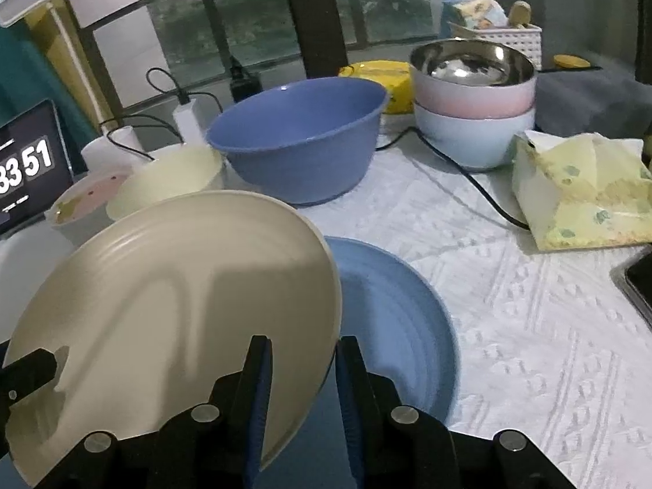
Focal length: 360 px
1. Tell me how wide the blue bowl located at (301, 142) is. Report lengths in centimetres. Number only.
12.2
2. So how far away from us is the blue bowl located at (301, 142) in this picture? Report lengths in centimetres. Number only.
24.3
